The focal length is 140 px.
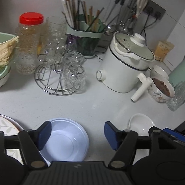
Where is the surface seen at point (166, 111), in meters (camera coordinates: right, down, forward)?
(0.363, 0.089, 0.583)

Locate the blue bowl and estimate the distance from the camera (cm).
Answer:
(67, 142), 33.5 cm

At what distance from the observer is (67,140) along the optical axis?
0.337m

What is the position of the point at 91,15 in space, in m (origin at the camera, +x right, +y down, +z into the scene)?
(0.002, -0.285, 0.444)

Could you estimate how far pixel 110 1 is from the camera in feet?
1.727

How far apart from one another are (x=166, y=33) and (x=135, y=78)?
2.281 ft

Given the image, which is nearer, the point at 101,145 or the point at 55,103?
the point at 101,145

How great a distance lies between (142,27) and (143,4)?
0.924 ft

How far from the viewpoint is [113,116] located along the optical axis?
0.447 m

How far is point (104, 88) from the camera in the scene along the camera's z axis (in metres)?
0.522

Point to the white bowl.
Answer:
(142, 124)

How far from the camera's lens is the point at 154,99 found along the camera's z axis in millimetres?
594

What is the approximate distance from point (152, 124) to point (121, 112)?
0.122m

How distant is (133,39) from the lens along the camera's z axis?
1.443 ft

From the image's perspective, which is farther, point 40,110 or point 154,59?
point 154,59

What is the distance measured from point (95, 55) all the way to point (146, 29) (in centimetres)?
41.9

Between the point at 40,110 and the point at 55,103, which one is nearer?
the point at 40,110

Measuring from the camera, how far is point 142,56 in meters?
0.414

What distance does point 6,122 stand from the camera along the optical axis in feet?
0.840
